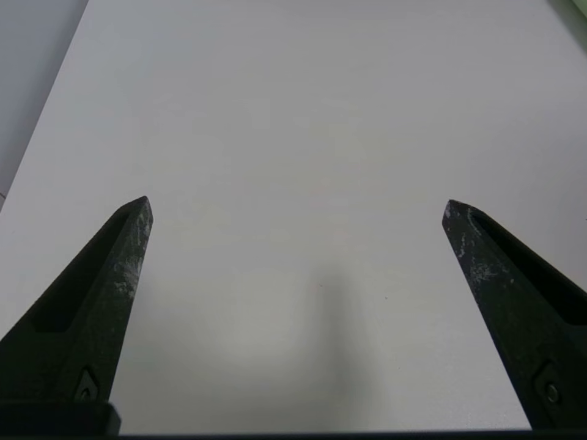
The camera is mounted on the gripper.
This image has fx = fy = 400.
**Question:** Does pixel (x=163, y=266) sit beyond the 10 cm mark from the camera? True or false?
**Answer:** true

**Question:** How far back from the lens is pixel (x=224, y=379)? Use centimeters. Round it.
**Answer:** 19 cm

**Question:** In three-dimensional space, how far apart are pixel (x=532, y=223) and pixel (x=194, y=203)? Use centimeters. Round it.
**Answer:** 19 cm

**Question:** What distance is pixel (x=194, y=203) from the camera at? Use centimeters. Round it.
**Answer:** 25 cm

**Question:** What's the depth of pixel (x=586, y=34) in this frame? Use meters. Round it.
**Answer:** 0.27 m

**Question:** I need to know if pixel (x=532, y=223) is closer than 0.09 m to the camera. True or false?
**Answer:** false

